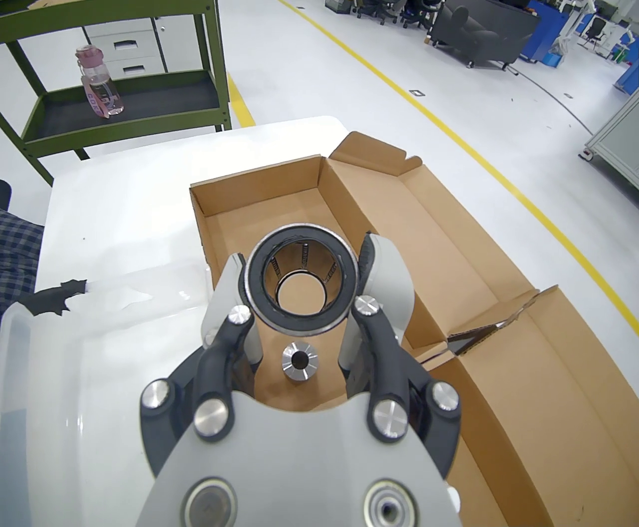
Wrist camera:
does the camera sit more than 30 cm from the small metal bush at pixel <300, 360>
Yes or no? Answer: no
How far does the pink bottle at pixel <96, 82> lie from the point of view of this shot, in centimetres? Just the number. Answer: 75.9
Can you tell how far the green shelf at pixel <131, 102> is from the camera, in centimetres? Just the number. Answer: 87.6
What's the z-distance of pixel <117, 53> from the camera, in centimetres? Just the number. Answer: 129.7
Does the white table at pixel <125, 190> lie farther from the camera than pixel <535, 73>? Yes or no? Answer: no
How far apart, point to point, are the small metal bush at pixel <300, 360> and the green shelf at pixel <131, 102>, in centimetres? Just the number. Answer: 115.8
